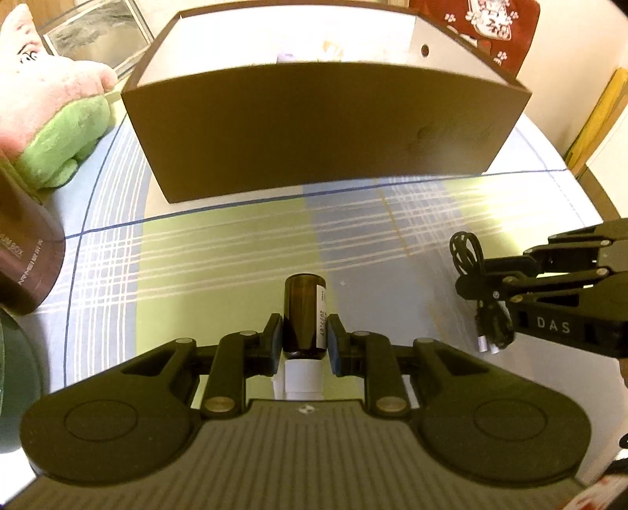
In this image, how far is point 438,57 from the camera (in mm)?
304

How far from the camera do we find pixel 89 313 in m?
0.183

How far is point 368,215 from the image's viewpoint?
0.245 m

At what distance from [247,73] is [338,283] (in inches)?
6.12

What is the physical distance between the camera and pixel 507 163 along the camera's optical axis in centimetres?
30.2

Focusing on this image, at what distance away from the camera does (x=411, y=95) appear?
18.3cm

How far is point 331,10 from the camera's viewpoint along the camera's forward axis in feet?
0.971

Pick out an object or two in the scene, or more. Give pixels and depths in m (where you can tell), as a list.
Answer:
- brown cardboard box (322, 125): 0.199 m
- small brown glass bottle (304, 314)
- cable (469, 260)

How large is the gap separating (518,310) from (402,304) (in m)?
0.096

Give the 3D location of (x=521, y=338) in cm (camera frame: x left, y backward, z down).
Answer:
(-18.1, -18.7, 7.5)

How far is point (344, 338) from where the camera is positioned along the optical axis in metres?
0.107

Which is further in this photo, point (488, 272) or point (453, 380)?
point (488, 272)

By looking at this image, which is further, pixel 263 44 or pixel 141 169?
pixel 263 44

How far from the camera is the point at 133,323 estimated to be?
0.605 ft

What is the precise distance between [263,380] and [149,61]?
26.1 centimetres

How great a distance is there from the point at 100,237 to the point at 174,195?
8.4 centimetres

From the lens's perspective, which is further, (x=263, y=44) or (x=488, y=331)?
(x=263, y=44)

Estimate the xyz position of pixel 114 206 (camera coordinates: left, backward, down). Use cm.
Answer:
(18.6, -23.7, -4.2)
